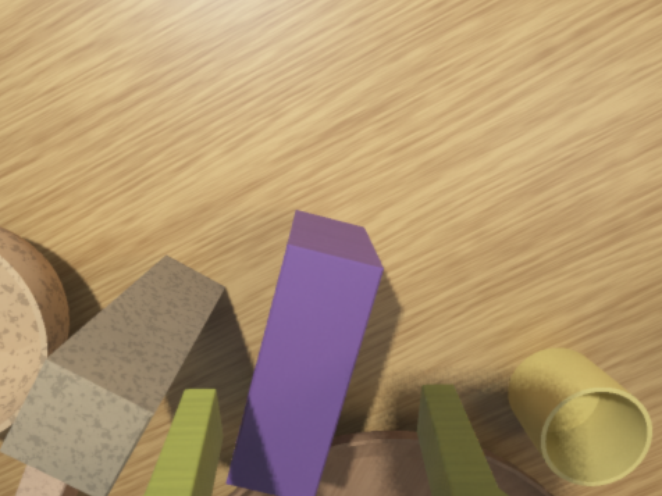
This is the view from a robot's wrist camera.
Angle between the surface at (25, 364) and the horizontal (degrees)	50 degrees
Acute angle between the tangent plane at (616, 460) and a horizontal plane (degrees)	90 degrees
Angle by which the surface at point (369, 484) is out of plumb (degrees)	90 degrees
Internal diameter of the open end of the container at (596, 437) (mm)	43 millimeters
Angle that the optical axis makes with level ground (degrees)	75 degrees
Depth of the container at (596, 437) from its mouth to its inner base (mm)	33 millimeters
